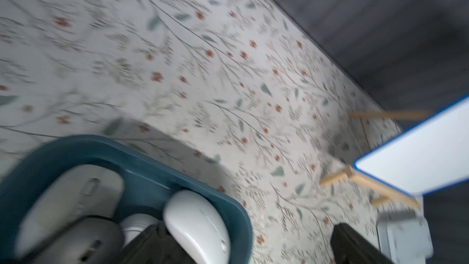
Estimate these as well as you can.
I need the distance from the fingertips to the mouse at (195, 226). (Unit: millimetres) Roughly is fine. Number only.
139
How far sideways must you move the gripper to be aligned with the scroll wheel at (93, 183) in millimetres? Roughly is fine.
left: 169
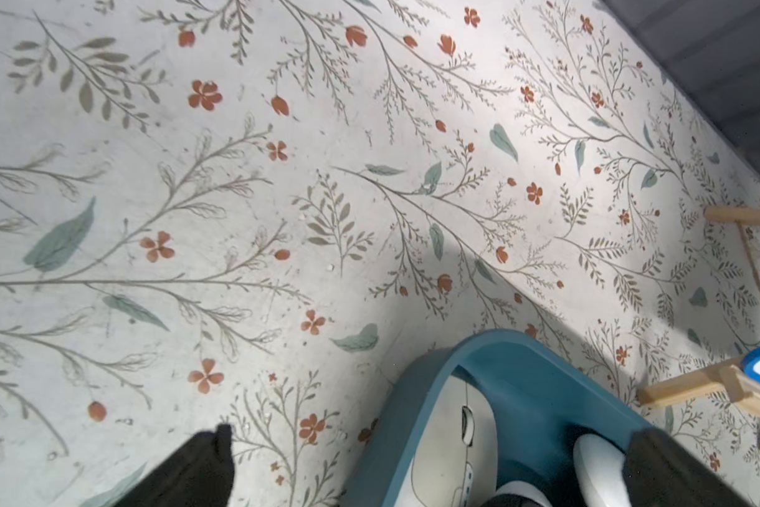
I need the distance from the fingertips to the scroll wheel at (467, 414). (Unit: millimetres) Roughly is fine. Number only.
142
